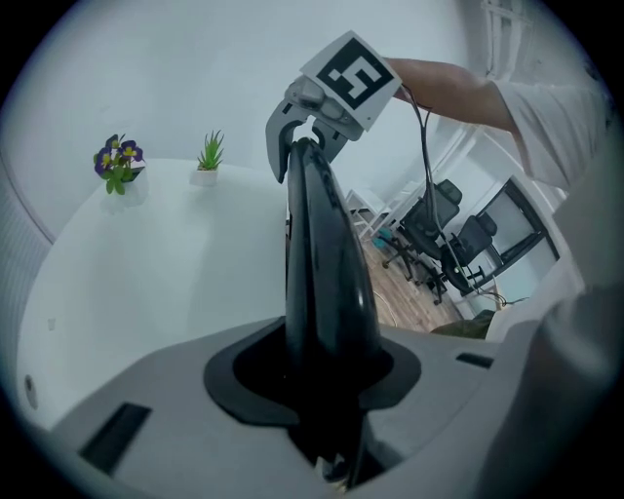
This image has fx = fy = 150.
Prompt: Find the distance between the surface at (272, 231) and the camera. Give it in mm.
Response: ~291 mm

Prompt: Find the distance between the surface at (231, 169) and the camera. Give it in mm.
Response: ~383 mm

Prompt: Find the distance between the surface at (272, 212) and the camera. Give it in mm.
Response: ~324 mm

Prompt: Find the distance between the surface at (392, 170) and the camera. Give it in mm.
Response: ~1589 mm

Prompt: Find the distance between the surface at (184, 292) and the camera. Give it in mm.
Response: ~166 mm

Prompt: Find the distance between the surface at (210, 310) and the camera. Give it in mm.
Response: ~168 mm

